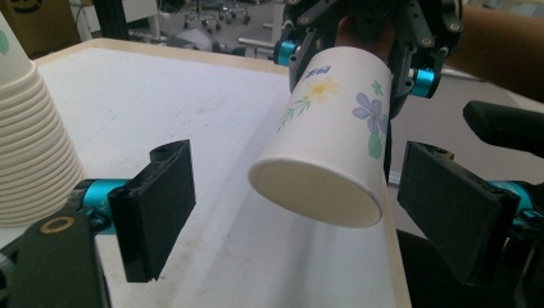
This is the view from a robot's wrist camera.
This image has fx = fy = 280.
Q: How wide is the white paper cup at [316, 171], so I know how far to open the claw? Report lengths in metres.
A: Something like 0.053m.
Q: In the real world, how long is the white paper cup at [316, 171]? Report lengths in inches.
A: Roughly 3.6in at its longest.
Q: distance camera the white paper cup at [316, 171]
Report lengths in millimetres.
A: I'd say 117mm.
